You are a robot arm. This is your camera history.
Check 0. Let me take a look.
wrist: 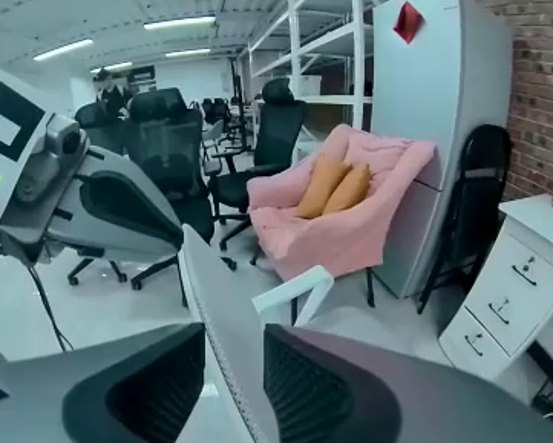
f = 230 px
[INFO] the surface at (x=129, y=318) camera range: 1.08 m
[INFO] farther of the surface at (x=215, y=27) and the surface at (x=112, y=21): the surface at (x=215, y=27)
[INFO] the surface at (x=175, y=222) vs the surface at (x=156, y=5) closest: the surface at (x=175, y=222)
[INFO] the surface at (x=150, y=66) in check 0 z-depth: 3.83 m
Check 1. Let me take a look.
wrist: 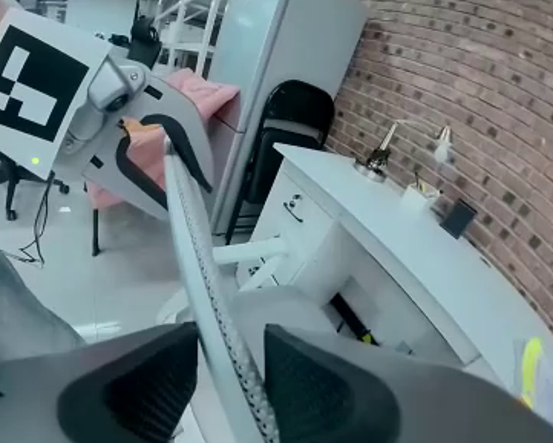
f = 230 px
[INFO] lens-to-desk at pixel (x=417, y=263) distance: 0.51 m
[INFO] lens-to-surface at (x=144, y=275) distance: 1.01 m
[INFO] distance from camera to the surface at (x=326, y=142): 1.37 m
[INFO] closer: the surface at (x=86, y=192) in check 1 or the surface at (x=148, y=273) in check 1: the surface at (x=148, y=273) in check 1
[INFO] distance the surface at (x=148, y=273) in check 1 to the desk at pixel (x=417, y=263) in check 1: 1.10 m
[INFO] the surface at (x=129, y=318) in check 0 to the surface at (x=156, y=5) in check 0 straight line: 4.60 m
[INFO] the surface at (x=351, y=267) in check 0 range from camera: 1.05 m
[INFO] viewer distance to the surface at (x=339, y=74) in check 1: 1.10 m
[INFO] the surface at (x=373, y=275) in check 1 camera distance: 1.05 m
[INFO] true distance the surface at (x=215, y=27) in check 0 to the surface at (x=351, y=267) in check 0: 5.17 m
